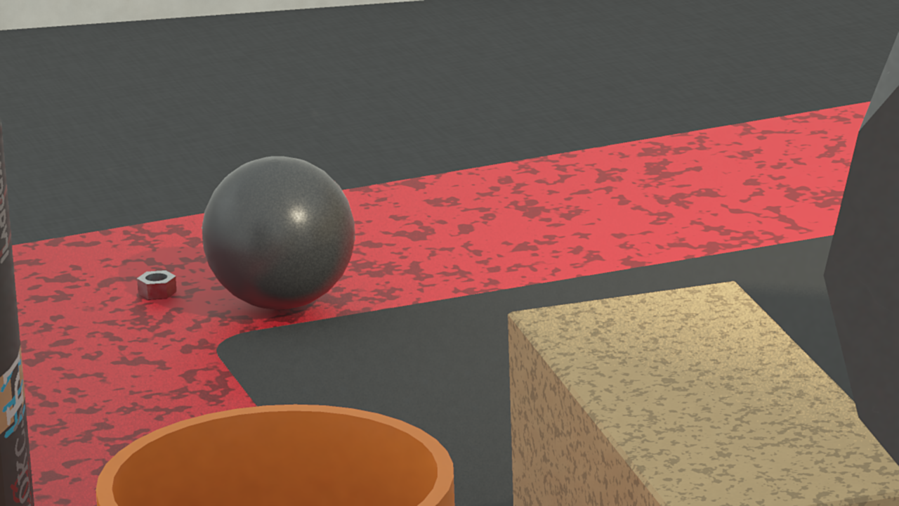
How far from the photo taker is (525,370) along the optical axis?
2.466 feet

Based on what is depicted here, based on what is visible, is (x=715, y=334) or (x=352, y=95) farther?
(x=352, y=95)

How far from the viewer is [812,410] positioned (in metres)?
0.703

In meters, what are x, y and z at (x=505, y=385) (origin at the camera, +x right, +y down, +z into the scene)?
(0.015, 0.035, 0.903)

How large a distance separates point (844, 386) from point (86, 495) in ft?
0.664

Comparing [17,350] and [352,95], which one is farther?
[352,95]

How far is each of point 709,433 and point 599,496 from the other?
0.094 ft

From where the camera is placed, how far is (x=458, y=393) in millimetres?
900

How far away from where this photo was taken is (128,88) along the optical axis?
3.885 m

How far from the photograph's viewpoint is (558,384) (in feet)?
2.382

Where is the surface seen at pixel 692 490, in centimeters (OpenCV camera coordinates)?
(4.8, 4.7, 66.9)

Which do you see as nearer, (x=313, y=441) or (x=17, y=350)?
(x=313, y=441)

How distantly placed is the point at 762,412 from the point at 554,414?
0.052 m

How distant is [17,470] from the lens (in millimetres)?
752

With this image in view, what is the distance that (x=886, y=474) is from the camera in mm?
672

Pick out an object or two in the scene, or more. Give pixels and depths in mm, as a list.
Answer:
- ball (278,232): 933 mm

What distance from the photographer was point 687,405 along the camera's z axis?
70.7 cm

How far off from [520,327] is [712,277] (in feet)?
0.746
